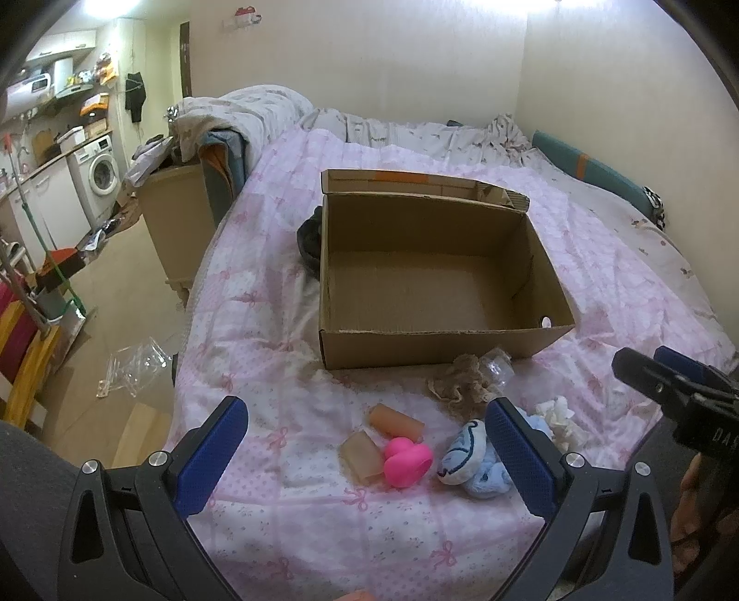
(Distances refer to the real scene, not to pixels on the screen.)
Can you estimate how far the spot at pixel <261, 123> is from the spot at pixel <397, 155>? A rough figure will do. approx. 45 cm
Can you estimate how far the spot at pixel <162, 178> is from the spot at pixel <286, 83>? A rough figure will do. approx. 112 cm
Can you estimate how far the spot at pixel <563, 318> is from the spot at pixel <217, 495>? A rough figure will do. approx. 41 cm
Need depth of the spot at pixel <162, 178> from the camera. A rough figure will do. approx. 63 cm
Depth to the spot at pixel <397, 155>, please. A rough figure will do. approx. 84 cm
